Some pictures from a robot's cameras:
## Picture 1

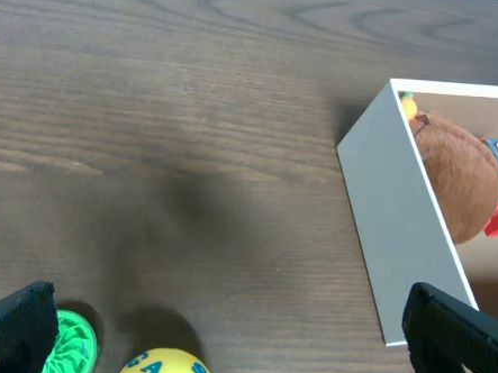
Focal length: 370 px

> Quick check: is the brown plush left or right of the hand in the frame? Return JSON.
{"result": "right"}
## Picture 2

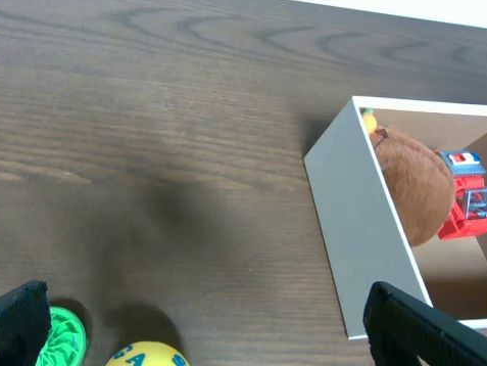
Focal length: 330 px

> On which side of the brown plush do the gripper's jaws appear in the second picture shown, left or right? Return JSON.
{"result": "left"}
